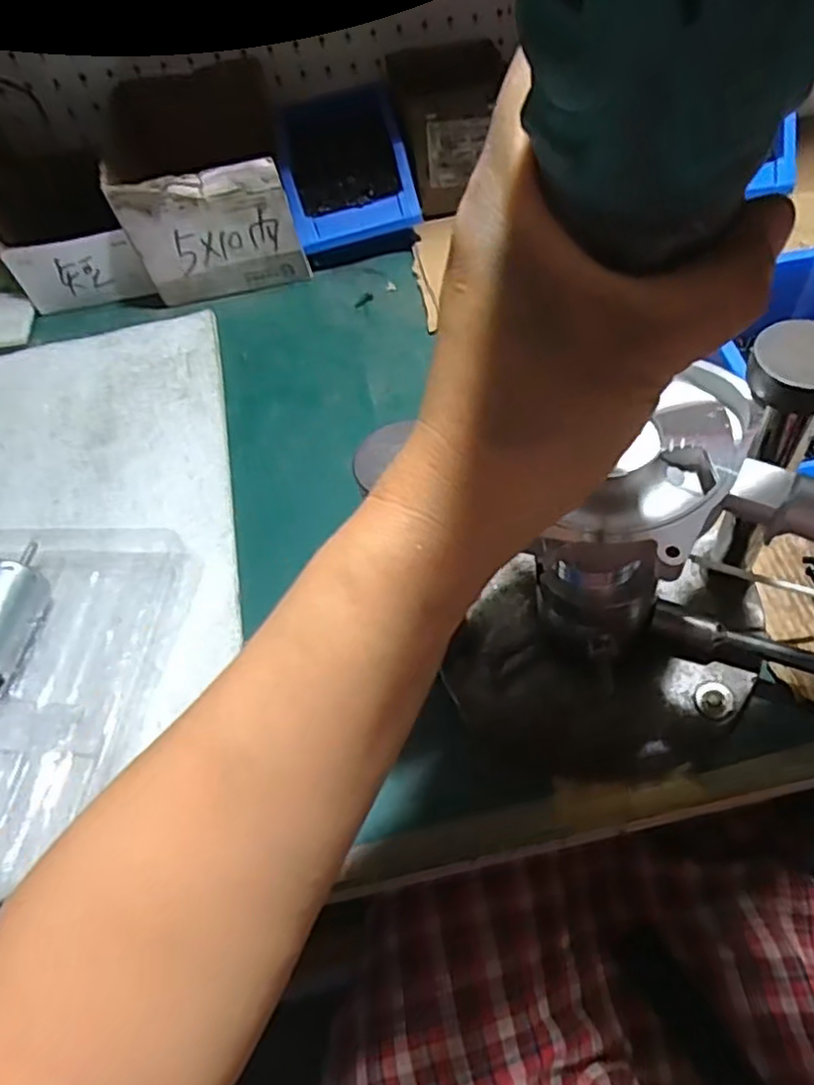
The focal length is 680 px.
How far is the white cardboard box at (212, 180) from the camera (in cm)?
63.9
